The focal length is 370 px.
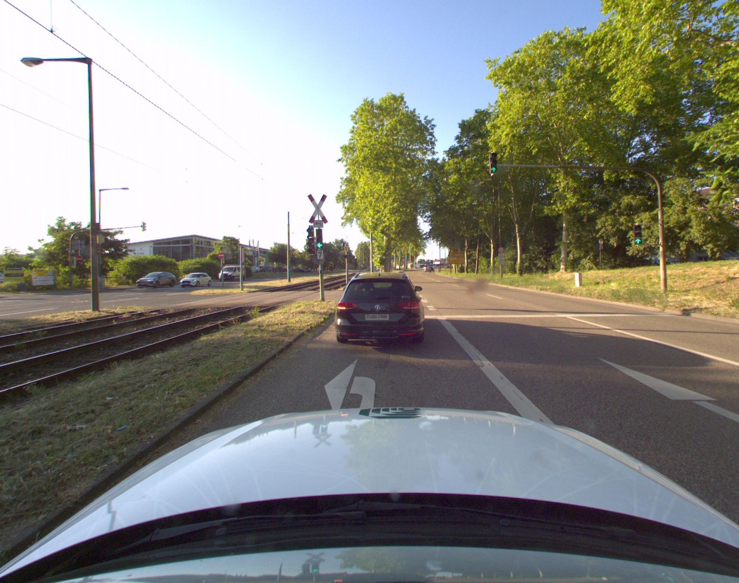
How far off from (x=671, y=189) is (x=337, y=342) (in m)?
29.7

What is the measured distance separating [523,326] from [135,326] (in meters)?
11.4

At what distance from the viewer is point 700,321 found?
9.77 metres

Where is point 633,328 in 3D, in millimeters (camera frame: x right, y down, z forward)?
(6321, 874, 8758)

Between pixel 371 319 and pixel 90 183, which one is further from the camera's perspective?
pixel 90 183

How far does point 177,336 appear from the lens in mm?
8808

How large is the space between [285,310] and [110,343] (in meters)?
4.89

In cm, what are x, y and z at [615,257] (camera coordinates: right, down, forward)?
(2326, -323, 3422)

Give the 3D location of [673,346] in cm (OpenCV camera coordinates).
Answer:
(565, 101, 680)

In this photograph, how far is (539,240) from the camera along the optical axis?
49.3 m

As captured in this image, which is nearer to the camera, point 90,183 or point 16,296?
point 90,183

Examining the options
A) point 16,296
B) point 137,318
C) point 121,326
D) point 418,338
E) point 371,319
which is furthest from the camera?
point 16,296

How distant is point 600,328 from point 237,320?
9947mm

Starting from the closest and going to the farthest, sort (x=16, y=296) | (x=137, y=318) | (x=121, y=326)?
(x=121, y=326)
(x=137, y=318)
(x=16, y=296)

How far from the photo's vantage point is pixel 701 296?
502 inches

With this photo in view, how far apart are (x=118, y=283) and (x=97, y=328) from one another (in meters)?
37.2

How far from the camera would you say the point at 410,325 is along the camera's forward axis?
6.81 m

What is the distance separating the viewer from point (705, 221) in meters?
22.2

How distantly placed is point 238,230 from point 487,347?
70957mm

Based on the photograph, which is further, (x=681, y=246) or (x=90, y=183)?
(x=681, y=246)

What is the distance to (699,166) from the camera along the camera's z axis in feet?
76.4

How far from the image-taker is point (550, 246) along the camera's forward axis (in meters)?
48.9

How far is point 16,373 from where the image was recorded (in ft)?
22.0
